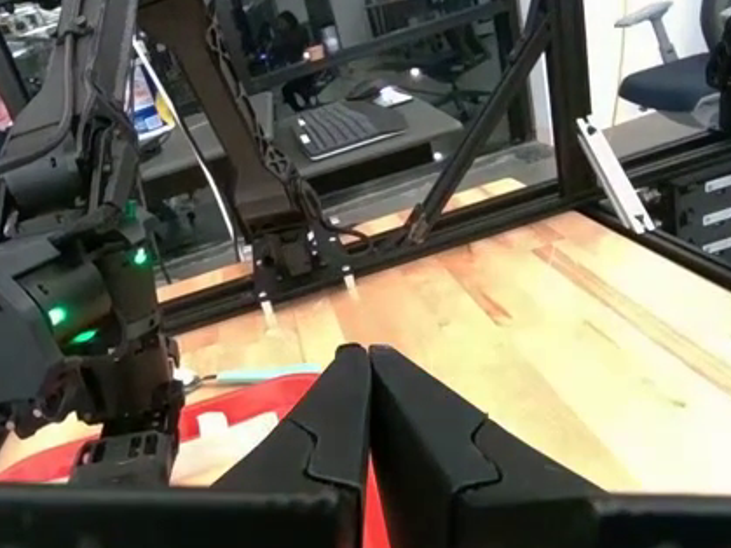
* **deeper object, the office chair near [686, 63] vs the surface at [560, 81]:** The office chair near [686, 63]
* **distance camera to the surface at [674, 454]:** 1.3 feet
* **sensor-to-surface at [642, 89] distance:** 7.9 feet
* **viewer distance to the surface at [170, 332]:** 2.3 feet
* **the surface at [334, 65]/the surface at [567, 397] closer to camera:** The surface at [567, 397]
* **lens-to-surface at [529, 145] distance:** 11.3 feet
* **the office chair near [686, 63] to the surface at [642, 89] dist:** 0.7 feet
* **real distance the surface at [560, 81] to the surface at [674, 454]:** 1.5 feet
